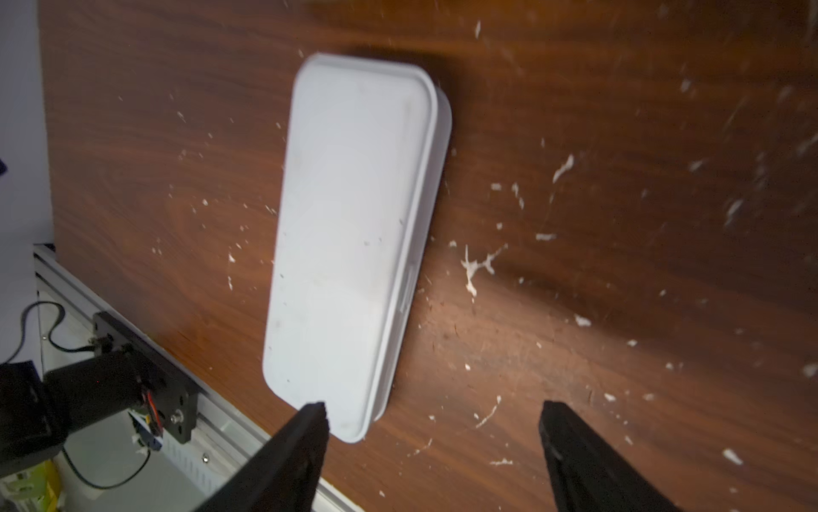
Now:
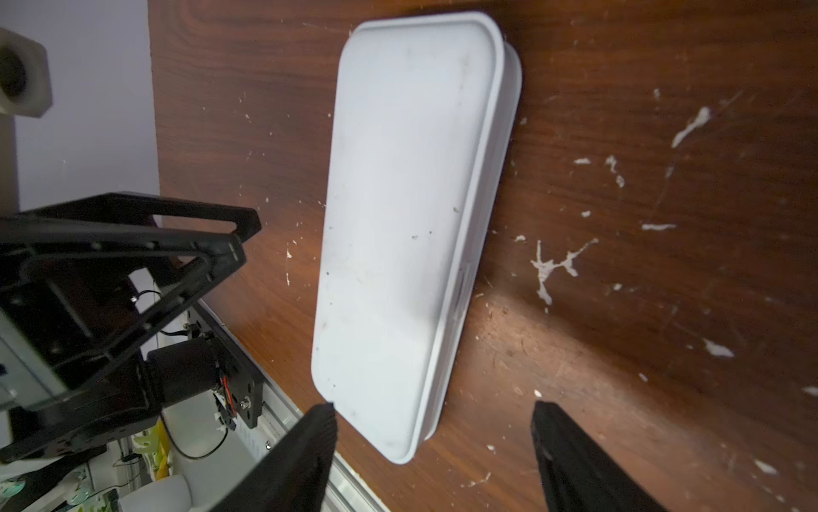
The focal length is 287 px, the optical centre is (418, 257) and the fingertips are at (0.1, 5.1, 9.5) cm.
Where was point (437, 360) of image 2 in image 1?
[386, 348]
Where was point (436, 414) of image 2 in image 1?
[385, 396]
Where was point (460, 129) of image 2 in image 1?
[403, 160]
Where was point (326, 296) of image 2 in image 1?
[280, 297]
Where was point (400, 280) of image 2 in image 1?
[354, 281]
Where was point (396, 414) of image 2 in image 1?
[349, 398]
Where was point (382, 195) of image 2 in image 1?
[337, 207]
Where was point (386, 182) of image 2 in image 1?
[340, 196]
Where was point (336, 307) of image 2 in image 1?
[290, 307]
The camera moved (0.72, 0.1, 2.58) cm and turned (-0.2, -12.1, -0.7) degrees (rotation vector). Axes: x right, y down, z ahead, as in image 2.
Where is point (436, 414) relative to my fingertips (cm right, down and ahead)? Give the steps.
In image 1: (385, 396)
Lens distortion: small
With the camera's turn undone = (385, 396) rotated by (0.2, 12.1, 0.7) degrees = (444, 394)
Shift in y = 394 − 414 = -20 px
Pixels from centre = 394 − 257 = 137 px
Depth = (focal length × move down − pixels from centre × move ahead) / shift = (287 × 0.1 − 137 × 2.58) / (-20) = (28.7 − 353.46) / (-20) = -324.76 / (-20) = 16.2 cm
Right of the camera ≈ 1.0 cm
Down from the camera ≈ 8.2 cm
From the fingertips = (right, down, depth) − fingertips = (1.0, 8.2, 16.2) − (0.1, 5.1, 9.5) = (0.9, 3.1, 6.7) cm
Between the fingers? no
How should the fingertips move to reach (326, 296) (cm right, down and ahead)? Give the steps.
In image 1: (280, 297)
Lens distortion: small
With the camera's turn undone = (280, 297) rotated by (0.2, 12.1, 0.7) degrees = (348, 292)
Shift in x = 348 − 326 = 22 px
Pixels from centre = 348 − 418 = -70 px
Depth = (focal length × move right − pixels from centre × move ahead) / shift = (287 × 0.72 − (-70) × 2.58) / 22 = (206.64 − (-180.6)) / 22 = 387.24 / 22 = 17.6 cm
Right of the camera ≈ -5.6 cm
Down from the camera ≈ 2.2 cm
From the fingertips = (right, down, depth) − fingertips = (-5.6, 2.2, 17.6) − (0.1, 5.1, 9.5) = (-5.7, -2.9, 8.1) cm
Between the fingers? no
